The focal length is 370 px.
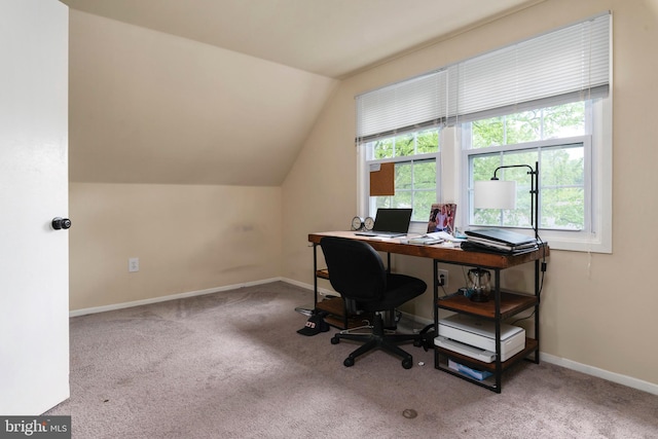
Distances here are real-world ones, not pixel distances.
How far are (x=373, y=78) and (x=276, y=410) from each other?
2.79 meters

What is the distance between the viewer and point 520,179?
2.44m

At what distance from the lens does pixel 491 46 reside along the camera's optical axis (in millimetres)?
2496

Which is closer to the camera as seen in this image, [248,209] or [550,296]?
[550,296]

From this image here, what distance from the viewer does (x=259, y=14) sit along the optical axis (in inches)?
93.2

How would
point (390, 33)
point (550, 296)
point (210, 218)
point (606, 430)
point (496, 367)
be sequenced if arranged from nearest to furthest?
point (606, 430)
point (496, 367)
point (550, 296)
point (390, 33)
point (210, 218)

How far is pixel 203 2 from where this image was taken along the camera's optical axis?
2.21 metres

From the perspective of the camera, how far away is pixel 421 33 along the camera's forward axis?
2.67 metres

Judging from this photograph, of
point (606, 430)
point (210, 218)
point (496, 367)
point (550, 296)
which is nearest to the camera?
point (606, 430)

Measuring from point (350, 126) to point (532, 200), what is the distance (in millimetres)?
1875

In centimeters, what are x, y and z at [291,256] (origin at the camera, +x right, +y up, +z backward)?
(-46, -46, -452)

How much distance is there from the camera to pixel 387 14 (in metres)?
2.40

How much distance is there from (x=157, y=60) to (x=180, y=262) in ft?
6.73

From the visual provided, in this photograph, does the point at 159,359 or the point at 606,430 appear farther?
the point at 159,359

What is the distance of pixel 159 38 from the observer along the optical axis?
266cm

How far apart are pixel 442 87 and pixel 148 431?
2.82 metres

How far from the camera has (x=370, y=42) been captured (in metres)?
2.82

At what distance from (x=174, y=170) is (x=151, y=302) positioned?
53.7 inches

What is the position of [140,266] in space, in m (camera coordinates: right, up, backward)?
(-1.89, -0.47, -3.67)

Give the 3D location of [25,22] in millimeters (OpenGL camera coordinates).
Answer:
(-1318, 856, -1587)

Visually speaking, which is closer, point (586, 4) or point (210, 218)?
point (586, 4)

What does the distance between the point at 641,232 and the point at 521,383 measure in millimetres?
1026

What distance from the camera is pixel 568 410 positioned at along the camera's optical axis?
1.76 meters
